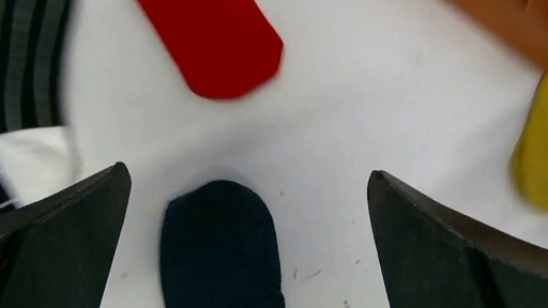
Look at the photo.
Does the red sock at [224, 45] appear to the left of the jaws?
1) Yes 2) No

1

For the red sock at [224, 45] to end up at the striped sock at [0, 12], does it shift right or left?
1) left 2) right

1

Quick check: if the gripper pushes 20 centimeters straight ahead, do the fingertips go beyond the red sock at [224, 45]?
1) Yes 2) No

1

